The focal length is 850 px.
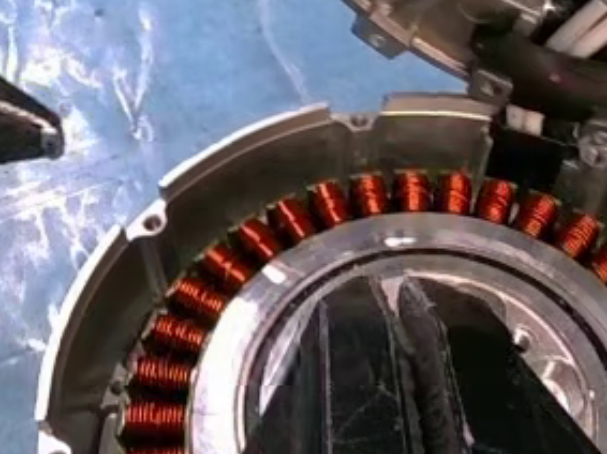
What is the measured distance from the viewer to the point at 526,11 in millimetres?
106

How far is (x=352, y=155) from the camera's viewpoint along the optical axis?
124 mm

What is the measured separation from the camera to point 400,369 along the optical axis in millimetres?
79

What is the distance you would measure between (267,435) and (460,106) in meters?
0.06

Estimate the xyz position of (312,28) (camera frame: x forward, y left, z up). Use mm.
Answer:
(190, -2, 45)

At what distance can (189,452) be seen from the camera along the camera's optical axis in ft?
0.35

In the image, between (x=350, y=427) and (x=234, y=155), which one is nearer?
(x=350, y=427)

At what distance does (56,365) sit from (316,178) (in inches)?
1.79

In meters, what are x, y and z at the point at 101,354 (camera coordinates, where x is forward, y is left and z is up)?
(0.115, 0.028, -0.018)

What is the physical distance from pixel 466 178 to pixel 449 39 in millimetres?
20

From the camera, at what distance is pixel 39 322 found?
0.15 metres

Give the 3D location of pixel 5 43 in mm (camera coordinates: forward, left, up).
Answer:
(188, 67, 41)

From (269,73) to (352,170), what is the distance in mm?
62

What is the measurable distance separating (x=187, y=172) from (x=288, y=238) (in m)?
0.02

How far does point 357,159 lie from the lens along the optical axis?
0.12 meters

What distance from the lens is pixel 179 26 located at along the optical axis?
19.1 centimetres

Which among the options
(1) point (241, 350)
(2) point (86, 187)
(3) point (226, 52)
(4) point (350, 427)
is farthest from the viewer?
(3) point (226, 52)

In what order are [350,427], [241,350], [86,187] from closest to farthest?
[350,427] < [241,350] < [86,187]

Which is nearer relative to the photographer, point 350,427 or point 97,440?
point 350,427

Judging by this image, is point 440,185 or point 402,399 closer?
point 402,399

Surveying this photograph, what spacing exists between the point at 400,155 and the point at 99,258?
0.150 ft

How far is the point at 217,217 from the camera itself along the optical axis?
0.12 m

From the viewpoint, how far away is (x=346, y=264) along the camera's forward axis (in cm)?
11.4
